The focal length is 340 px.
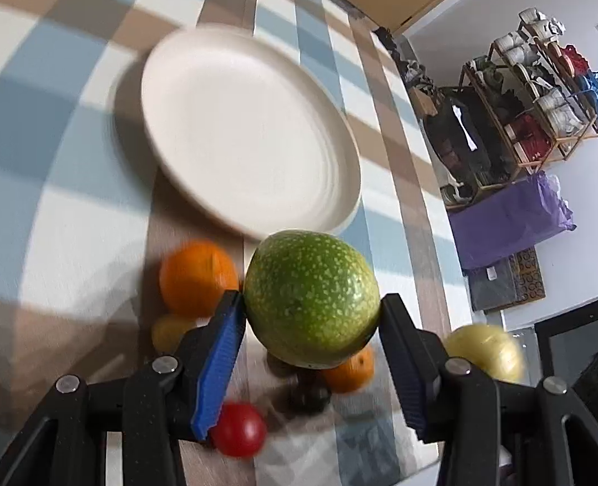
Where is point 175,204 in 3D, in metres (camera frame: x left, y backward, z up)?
(0.077, -0.201, 0.023)

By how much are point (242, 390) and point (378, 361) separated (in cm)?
12.8

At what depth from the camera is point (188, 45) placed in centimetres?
22.7

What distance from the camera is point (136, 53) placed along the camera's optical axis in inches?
8.39

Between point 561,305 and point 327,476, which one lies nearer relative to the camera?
point 327,476

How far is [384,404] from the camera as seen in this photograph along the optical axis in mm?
252

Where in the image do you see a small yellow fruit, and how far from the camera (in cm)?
(172, 330), 15.1 cm

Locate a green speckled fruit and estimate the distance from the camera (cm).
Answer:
[310, 296], 10.6 cm

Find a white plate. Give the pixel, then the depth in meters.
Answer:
(244,130), 0.255 meters

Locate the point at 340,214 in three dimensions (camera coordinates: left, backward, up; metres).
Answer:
(-0.033, -0.267, 0.022)

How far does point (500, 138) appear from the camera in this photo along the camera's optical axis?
1.44 m

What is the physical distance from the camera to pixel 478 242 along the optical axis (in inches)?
54.12

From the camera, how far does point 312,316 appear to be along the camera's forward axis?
0.345ft

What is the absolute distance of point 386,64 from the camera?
55.2 centimetres

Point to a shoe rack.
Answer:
(532, 108)

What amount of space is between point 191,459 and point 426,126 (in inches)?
42.02

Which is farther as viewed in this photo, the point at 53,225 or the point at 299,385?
the point at 299,385

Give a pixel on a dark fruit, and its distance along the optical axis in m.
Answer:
(308,396), 0.192 m

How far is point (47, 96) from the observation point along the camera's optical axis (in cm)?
15.7

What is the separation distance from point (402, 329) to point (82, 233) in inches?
6.31

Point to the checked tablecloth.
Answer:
(16, 96)

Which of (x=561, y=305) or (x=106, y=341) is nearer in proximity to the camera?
(x=106, y=341)

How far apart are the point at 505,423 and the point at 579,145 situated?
1.82 m
